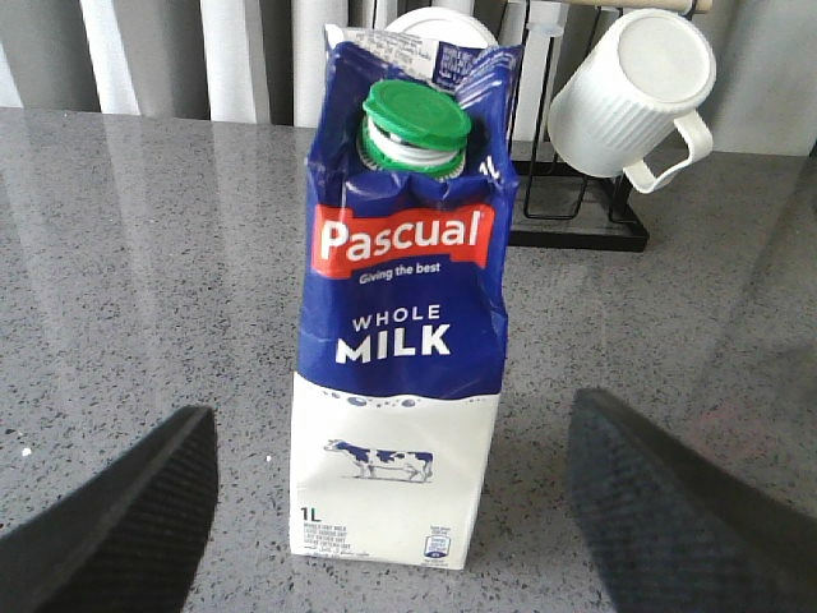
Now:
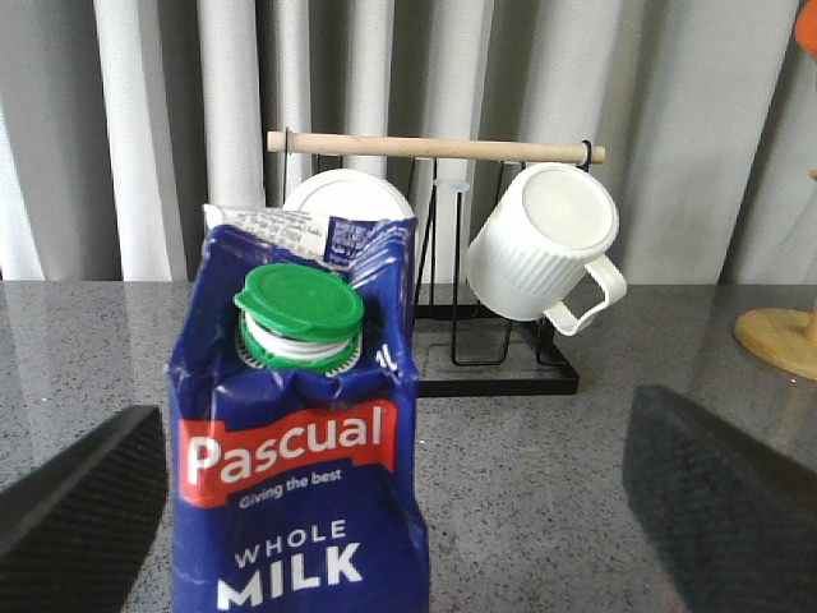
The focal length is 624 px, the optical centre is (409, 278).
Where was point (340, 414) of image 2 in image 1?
[444, 215]
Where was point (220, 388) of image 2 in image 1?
[348, 183]
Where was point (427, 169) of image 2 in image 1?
[518, 13]
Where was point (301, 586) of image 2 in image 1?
[401, 353]
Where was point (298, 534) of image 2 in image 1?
[401, 311]
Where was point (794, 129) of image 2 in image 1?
out of view
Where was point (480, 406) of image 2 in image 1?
[547, 256]
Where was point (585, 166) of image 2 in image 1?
[688, 15]
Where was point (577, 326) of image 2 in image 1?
[655, 184]
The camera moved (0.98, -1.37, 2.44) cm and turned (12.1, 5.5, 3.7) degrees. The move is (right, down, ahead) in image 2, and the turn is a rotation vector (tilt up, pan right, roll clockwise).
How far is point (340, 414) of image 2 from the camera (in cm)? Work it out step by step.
Match in image 1: (444, 215)
Lens distortion: small
With the camera's turn undone = (444, 215) rotated by (-12.1, -5.5, -3.7) degrees = (384, 347)
Parallax in y = 347 - 414 = -67 px
Pixels from centre = 347 - 278 = 69 px
Depth = (focal length × move down - pixels from centre × move ahead) / parallax = (624 × (-1.37) - 69 × 2.44) / (-67) = (-854.88 - 168.36) / (-67) = -1023.24 / (-67) = 15.3 cm
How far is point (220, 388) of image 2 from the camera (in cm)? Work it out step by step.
Match in image 1: (348, 183)
Lens distortion: small
With the camera's turn undone = (348, 183) rotated by (-12.1, -5.5, -3.7) degrees = (286, 321)
Parallax in y = 321 - 388 = -67 px
Pixels from centre = 321 - 278 = 43 px
Depth = (focal length × move down - pixels from centre × move ahead) / parallax = (624 × (-1.37) - 43 × 2.44) / (-67) = (-854.88 - 104.92) / (-67) = -959.8 / (-67) = 14.3 cm
